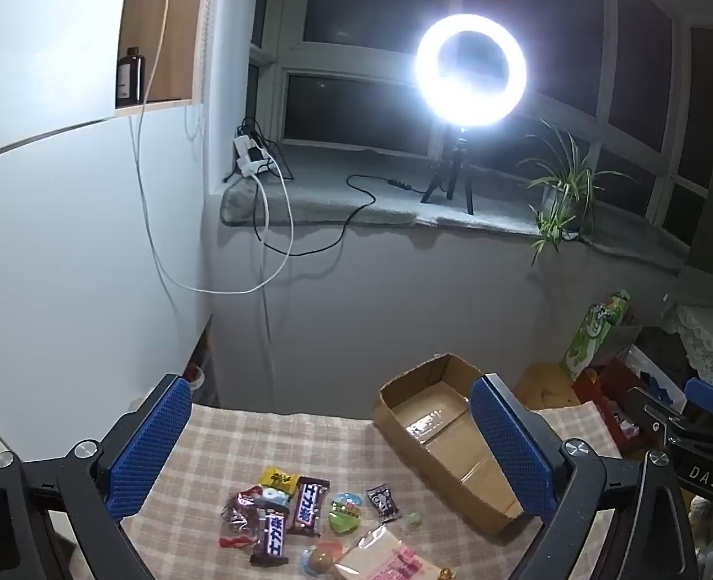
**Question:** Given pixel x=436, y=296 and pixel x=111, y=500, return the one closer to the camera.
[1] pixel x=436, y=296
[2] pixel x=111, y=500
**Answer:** [2] pixel x=111, y=500

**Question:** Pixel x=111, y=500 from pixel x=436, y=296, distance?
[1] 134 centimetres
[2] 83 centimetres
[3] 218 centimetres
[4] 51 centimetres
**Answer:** [2] 83 centimetres

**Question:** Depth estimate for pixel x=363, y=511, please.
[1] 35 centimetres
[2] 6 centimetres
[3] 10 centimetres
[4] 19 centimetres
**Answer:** [1] 35 centimetres

